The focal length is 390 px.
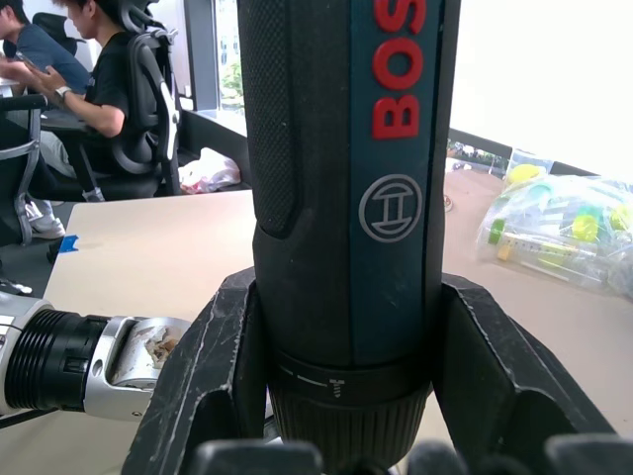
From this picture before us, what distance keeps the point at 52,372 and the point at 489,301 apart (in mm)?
224

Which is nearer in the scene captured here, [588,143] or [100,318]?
[100,318]

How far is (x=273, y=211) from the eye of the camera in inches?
2.62

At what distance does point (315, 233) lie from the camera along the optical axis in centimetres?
6.4

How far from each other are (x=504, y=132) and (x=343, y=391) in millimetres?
932

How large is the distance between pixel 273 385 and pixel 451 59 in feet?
0.232

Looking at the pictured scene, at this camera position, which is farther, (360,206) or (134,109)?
(134,109)

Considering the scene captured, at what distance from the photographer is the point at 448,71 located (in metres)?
0.062

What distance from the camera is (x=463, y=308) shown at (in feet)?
0.234

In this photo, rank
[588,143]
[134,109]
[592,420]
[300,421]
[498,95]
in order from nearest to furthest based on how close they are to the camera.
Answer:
[592,420]
[300,421]
[588,143]
[498,95]
[134,109]

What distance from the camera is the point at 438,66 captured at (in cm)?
6.0

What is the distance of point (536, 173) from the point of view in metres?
0.642

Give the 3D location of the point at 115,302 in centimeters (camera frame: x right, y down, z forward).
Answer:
(-19.8, 6.6, 38.1)

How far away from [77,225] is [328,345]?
0.548 meters

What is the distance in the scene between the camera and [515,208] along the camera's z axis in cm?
49.9

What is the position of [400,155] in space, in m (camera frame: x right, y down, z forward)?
(0.013, -0.012, 0.062)

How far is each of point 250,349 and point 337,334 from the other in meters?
0.015

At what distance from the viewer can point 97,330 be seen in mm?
220

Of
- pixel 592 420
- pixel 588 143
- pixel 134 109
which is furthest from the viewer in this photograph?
pixel 134 109

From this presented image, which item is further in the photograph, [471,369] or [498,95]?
[498,95]

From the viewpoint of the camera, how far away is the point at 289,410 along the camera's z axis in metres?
0.082

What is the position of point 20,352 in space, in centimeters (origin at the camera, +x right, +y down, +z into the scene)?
(-15.6, 6.2, 20.4)

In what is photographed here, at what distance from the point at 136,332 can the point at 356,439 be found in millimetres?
190
